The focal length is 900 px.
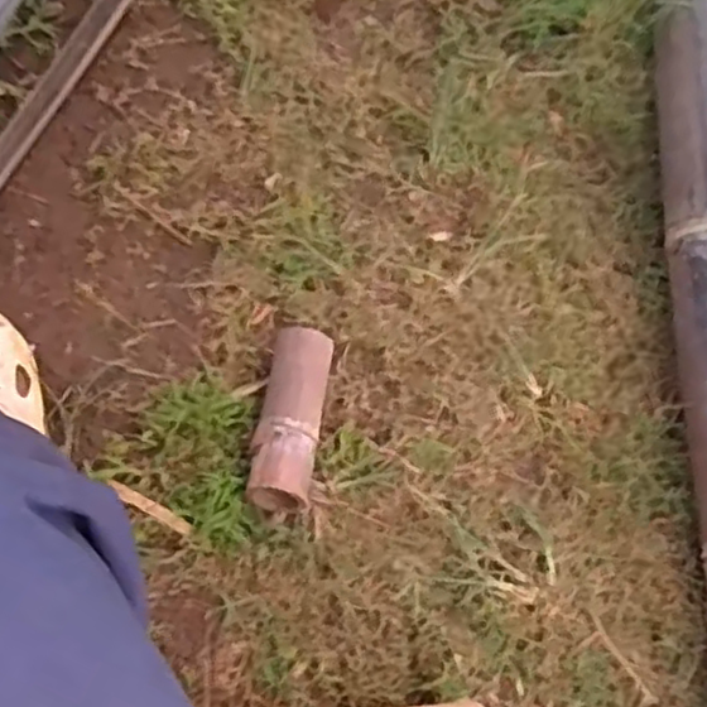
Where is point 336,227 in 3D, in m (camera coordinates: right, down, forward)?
(-0.018, -0.125, 0.916)

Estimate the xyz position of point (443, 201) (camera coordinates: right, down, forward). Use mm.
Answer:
(91, -154, 946)

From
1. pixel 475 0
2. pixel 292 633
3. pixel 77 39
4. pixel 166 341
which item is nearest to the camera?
pixel 292 633

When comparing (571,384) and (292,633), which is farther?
(571,384)

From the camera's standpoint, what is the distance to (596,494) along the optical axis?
834 millimetres

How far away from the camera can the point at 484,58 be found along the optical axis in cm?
102.7

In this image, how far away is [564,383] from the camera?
0.889 meters

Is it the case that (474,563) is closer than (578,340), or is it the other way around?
(474,563)

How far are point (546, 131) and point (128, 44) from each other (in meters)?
0.460

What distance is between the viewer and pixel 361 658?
0.732 meters

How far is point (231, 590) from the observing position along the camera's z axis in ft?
2.441

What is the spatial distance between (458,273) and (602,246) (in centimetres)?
16.2

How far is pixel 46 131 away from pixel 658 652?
2.493ft

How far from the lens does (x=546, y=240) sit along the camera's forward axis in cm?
93.9

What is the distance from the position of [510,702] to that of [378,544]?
0.556ft

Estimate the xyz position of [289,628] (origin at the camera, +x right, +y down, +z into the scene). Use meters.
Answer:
(-0.053, 0.229, 0.734)

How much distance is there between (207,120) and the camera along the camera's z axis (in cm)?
95.4

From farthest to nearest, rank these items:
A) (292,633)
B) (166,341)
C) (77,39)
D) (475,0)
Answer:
1. (475,0)
2. (77,39)
3. (166,341)
4. (292,633)

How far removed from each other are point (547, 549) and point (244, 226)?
41.7cm

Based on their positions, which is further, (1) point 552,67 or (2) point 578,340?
(1) point 552,67

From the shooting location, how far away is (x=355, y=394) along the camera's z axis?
2.776ft

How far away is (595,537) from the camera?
81.2 cm

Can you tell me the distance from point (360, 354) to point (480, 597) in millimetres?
255
